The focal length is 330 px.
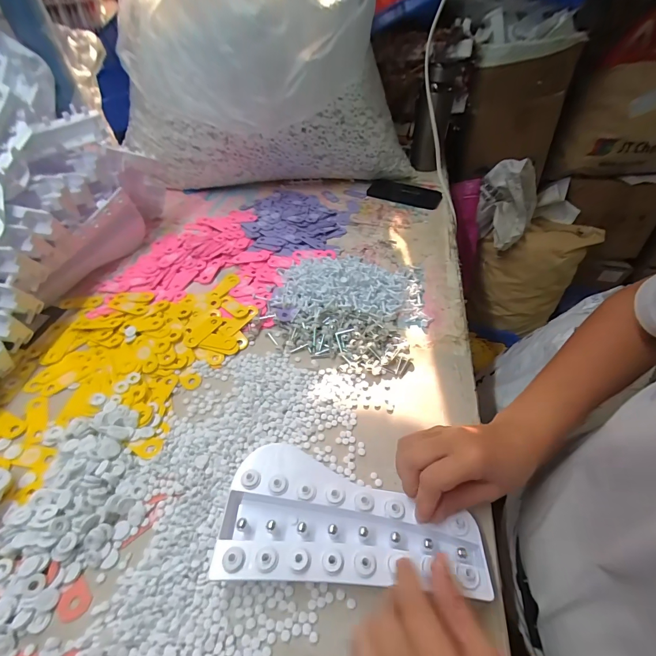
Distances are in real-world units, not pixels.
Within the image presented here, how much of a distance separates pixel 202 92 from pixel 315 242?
1.041 feet

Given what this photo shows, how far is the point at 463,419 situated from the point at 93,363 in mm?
481

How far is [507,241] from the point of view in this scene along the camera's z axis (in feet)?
3.365

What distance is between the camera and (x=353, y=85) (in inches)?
25.52

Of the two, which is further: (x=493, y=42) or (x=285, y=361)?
(x=493, y=42)

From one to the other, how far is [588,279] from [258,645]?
63.87 inches

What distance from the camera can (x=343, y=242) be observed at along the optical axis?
0.646 m

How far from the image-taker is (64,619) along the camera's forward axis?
0.276 metres

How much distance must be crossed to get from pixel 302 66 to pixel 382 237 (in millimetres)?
315

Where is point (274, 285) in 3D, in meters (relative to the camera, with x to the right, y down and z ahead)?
(-0.088, -0.070, 0.542)

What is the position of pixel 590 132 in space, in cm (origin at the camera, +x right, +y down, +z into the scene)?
(84.3, -62.9, 106.1)

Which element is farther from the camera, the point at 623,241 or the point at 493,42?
the point at 623,241

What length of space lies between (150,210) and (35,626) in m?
0.637

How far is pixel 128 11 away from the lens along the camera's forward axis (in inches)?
23.36

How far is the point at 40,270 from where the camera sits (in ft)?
1.428

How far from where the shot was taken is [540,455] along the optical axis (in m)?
0.321

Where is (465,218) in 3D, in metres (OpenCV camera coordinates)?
(0.449, -0.359, 1.080)

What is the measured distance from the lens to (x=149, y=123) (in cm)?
68.7

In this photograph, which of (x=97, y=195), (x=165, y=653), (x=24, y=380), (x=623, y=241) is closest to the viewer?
(x=165, y=653)

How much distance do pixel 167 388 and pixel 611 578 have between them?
46.4 cm

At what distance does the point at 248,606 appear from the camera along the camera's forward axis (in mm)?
281

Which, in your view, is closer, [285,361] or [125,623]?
[125,623]

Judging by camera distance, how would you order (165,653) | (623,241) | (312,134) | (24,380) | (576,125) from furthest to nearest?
(623,241) > (576,125) > (312,134) > (24,380) > (165,653)
